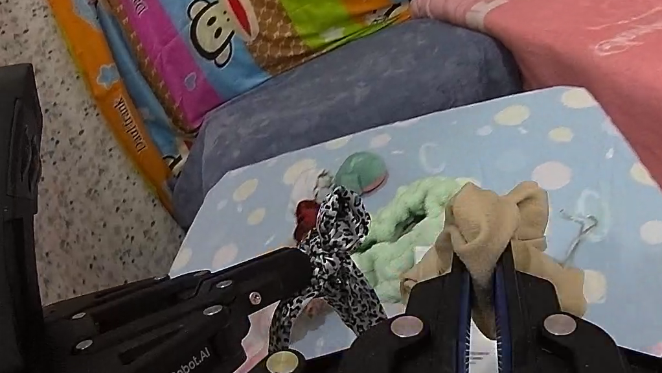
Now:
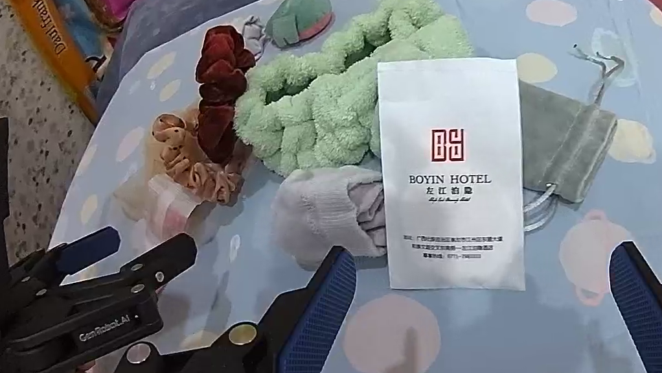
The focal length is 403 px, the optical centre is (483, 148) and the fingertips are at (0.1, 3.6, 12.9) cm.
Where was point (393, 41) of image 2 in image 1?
[427, 219]
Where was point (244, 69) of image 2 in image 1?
[326, 232]
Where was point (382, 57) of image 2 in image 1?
[419, 234]
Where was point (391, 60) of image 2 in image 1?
[424, 238]
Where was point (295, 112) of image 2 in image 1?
[362, 266]
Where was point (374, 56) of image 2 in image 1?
[413, 231]
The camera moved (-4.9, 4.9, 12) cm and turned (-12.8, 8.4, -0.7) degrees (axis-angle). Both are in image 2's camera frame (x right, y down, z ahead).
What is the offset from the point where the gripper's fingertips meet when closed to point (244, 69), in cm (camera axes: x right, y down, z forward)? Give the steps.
Same point in image 1: (326, 232)
Lens distortion: too large to triangulate
Depth: about 21.8 cm
Right of the camera: about -15.0 cm
Down from the camera: about -5.0 cm
From the fingertips = (right, down, depth) - fingertips = (-15.0, -5.0, 21.8) - (0.1, 3.6, 12.9) = (-15.1, -8.6, 8.9) cm
Between the fingers? no
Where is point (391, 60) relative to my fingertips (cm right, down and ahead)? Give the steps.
Same point in image 1: (424, 238)
Lens distortion: small
With the camera's turn undone = (424, 238) rotated by (12.8, -8.4, 0.7) degrees = (363, 147)
Parallax in y = 147 - 60 = 87 px
Pixels from centre = 147 - 148 = -1 px
Depth = (focal length * move down - pixels from centre * move ahead) / parallax = (403 * 4.9 - (-1) * 12) / 87 = (1974.7 - (-12)) / 87 = 1986.7 / 87 = 22.8 cm
Right of the camera: about -5.4 cm
Down from the camera: about -5.2 cm
From the fingertips = (right, down, depth) - fingertips = (-5.4, -5.2, 22.8) - (0.1, 3.6, 12.9) = (-5.5, -8.8, 9.9) cm
Between the fingers? no
